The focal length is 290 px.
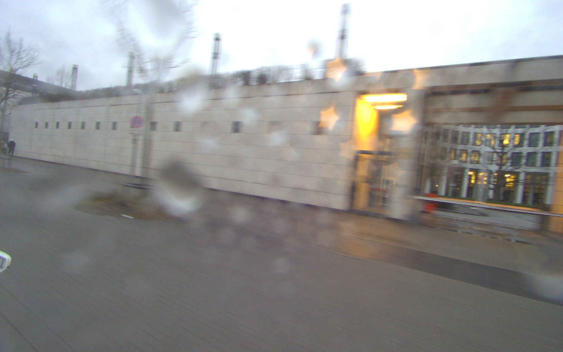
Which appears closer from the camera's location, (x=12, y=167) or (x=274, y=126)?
(x=274, y=126)

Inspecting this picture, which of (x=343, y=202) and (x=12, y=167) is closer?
(x=343, y=202)

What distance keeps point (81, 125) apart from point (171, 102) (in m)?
11.6

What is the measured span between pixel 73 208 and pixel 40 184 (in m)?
5.66

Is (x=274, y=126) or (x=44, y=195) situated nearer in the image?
(x=44, y=195)

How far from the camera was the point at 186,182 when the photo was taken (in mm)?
17210

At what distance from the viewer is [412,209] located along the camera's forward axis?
35.2 feet

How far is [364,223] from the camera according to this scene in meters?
9.51

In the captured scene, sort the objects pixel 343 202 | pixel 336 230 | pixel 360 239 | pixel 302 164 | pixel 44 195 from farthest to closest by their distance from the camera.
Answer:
pixel 302 164 → pixel 343 202 → pixel 44 195 → pixel 336 230 → pixel 360 239

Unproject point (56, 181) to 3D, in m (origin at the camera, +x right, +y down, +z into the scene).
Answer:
(-9.80, -0.11, 12.52)

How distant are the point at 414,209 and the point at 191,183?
12.0 metres

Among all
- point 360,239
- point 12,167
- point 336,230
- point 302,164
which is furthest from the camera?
point 12,167

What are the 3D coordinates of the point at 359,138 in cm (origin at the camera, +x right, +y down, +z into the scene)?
(335, -194, 1270)

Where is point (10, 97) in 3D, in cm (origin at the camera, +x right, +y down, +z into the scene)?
(-1448, -441, 1538)

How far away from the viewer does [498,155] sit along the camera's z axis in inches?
1925

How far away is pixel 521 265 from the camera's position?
6.06 metres

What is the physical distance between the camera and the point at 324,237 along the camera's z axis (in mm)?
6952

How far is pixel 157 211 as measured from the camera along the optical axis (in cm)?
766

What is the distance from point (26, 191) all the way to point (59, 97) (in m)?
24.0

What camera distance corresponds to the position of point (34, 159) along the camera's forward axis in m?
28.8

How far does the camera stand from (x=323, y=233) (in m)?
7.31

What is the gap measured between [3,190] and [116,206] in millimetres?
4173

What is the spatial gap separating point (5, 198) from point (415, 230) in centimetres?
1193
